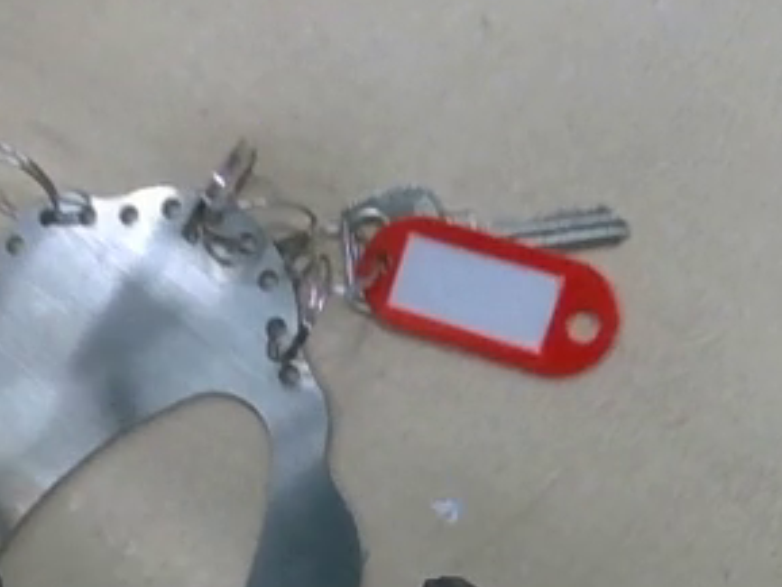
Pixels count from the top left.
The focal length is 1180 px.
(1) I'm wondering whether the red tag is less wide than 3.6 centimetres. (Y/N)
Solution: Y
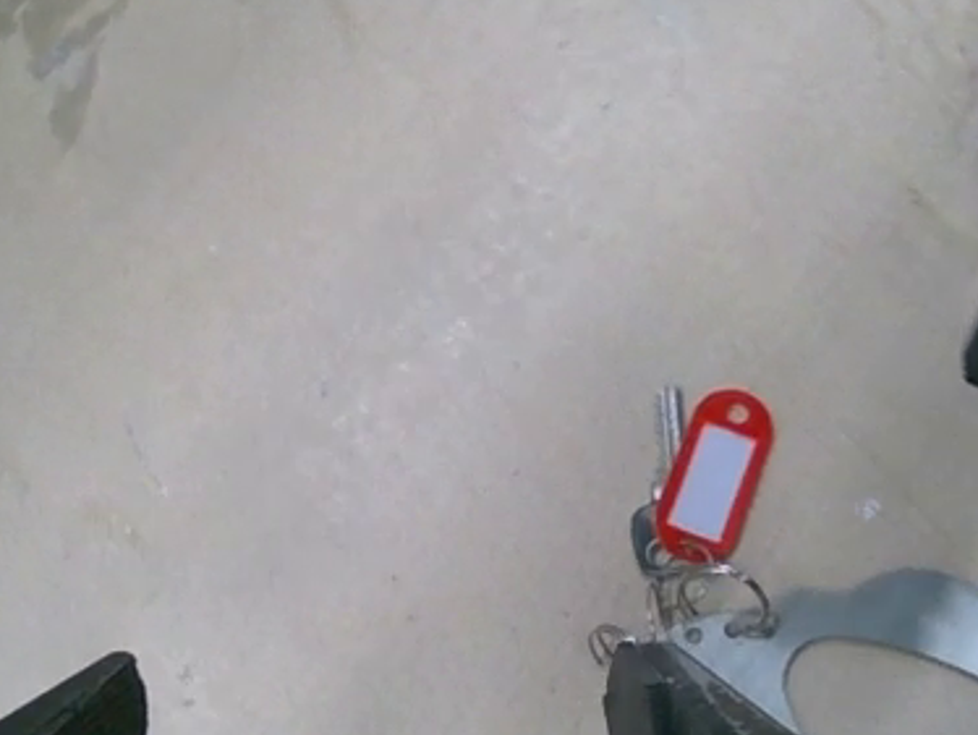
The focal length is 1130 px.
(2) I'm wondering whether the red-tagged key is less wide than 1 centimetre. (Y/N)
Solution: N
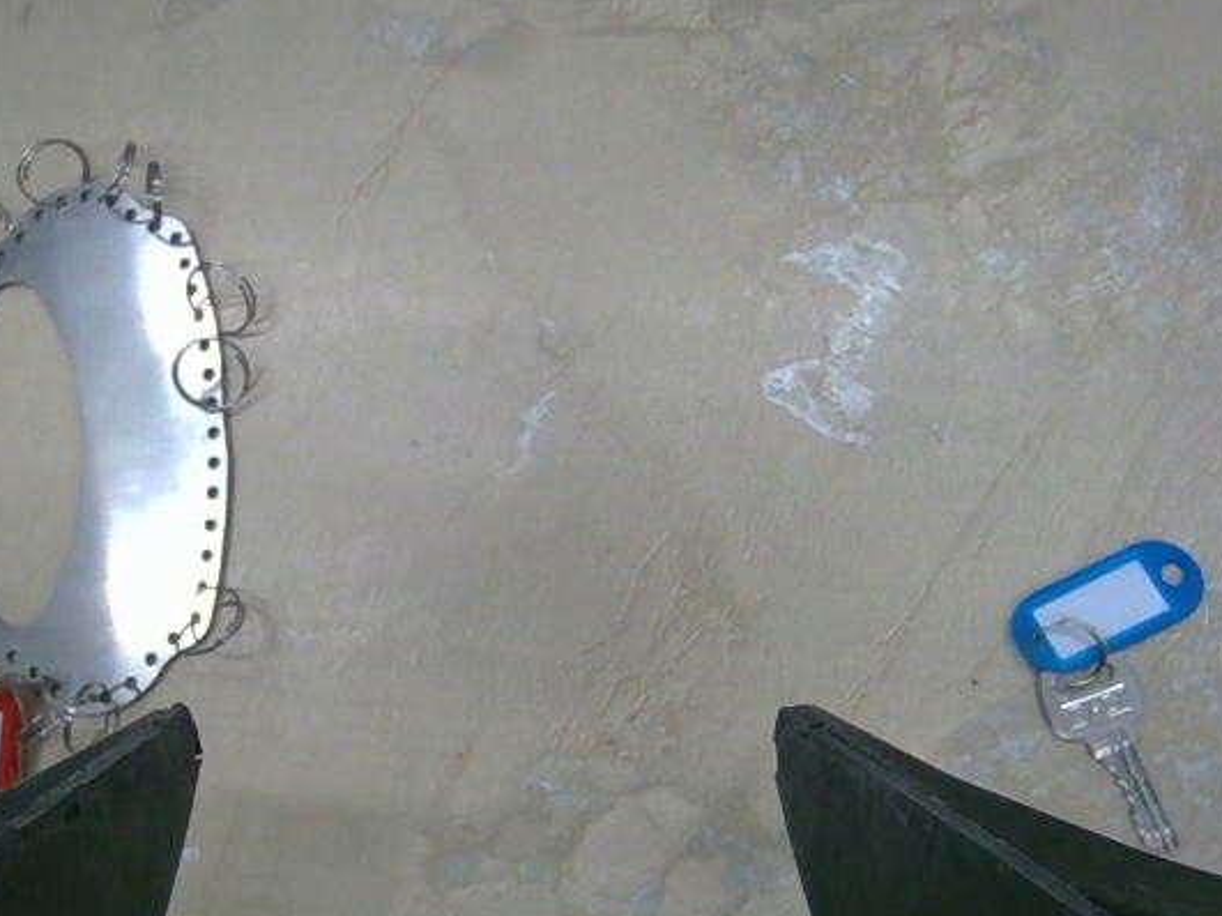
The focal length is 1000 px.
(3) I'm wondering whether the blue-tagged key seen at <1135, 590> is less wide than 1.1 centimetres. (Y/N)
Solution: N
